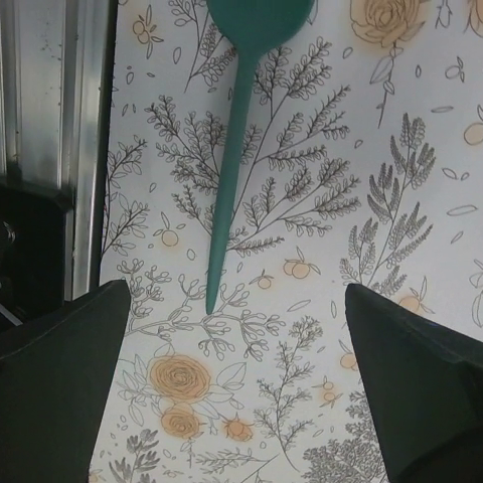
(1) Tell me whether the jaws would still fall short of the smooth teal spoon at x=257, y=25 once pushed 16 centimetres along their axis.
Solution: No
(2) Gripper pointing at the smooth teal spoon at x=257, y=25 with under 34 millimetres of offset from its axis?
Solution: No
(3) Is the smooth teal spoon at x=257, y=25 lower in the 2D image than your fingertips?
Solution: No
